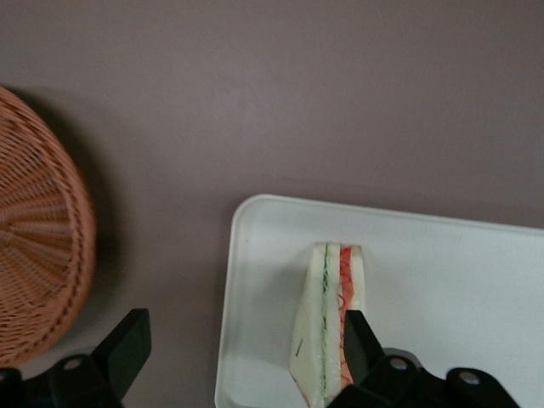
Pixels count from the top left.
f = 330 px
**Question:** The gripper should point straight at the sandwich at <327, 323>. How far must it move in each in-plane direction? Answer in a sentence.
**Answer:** Correction is 60 mm to the right and 70 mm down.

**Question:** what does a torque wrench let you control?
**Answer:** how tightly a bolt is turned

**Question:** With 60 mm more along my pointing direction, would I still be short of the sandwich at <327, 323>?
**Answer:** Yes

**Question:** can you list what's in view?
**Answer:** there's a sandwich, a white tray, a woven basket and a black gripper on a grayish surface.

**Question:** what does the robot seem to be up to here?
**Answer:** probably picking up the sandwich

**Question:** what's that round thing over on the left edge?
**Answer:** it's a brown woven wicker basket.

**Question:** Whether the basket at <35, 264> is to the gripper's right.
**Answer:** No

